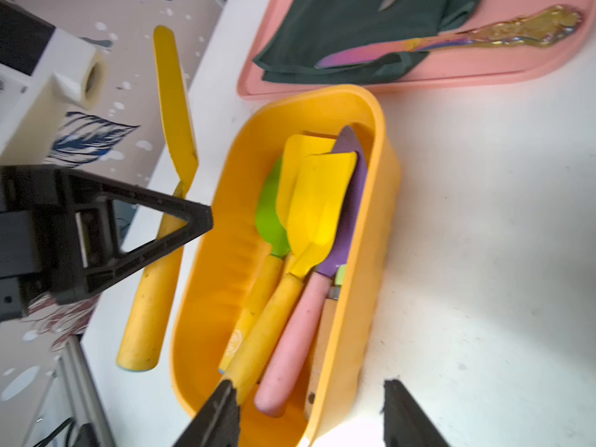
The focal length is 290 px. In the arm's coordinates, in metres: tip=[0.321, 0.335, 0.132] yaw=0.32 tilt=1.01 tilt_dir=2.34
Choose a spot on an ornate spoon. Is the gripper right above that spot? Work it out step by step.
Ornate spoon: pixel (521, 29)
Where the gripper would land: (416, 379)
Gap right in the picture ≈ 0.106 m
Gap up in the picture ≈ 0.214 m
Picture right, in the arm's axes = (cos(yaw), sin(yaw)) = (cos(0.32), sin(0.32)) = (0.949, 0.315)
Picture up, in the arm's axes = (-sin(yaw), cos(yaw)) = (-0.315, 0.949)
Move = gap right · picture right + gap up · picture up = 0.106 · (0.949, 0.315) + 0.214 · (-0.315, 0.949) = (0.033, 0.236) m
Goal = tip + move = (0.321, 0.335) + (0.033, 0.236) = (0.354, 0.571) m
Distance to move = √(0.033² + 0.236²) = 0.238 m
Lined up (within 0.02 m)? 0.238 ≥ 0.02, so no
